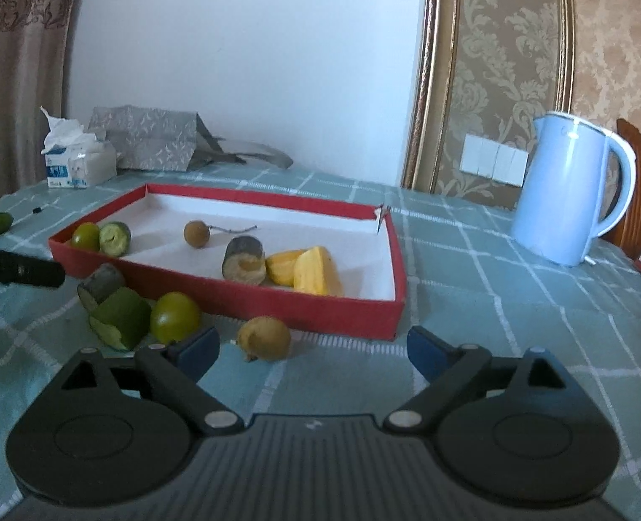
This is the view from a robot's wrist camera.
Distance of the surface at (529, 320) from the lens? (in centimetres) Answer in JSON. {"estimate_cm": 25.4}
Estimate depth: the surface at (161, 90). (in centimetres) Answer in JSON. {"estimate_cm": 76.7}
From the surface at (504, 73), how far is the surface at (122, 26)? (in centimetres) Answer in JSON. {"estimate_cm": 115.9}
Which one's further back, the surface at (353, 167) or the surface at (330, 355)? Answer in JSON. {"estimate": "surface at (353, 167)"}
